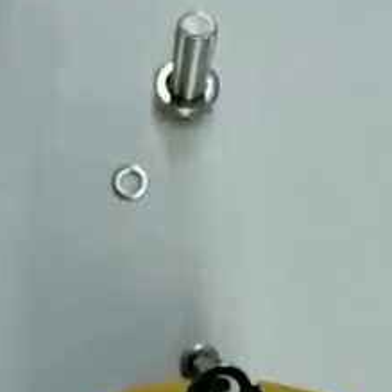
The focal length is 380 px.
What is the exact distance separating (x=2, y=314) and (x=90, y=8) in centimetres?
20.5

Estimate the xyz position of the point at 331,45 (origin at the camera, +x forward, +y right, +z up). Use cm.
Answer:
(24.7, 9.7, 11.0)

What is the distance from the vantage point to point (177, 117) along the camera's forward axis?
0.217 m

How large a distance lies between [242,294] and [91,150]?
0.113 m

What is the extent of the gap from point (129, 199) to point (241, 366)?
0.105 m

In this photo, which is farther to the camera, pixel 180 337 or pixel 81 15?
pixel 81 15

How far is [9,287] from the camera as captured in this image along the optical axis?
7.10 inches

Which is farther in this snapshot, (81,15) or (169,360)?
(81,15)

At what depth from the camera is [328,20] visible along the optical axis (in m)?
0.255

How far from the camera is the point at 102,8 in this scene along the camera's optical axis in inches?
9.36

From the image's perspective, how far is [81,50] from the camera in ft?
0.741

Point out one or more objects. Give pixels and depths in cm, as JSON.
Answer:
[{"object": "small silver washer", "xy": [226, 389], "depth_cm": 12.5}]

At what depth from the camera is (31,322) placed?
176 mm

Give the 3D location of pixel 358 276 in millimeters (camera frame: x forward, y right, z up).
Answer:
(200, 93, -45)

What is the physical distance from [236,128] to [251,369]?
135 mm

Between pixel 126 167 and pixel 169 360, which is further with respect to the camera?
pixel 126 167

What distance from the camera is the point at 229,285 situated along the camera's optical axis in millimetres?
192

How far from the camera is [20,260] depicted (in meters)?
0.185
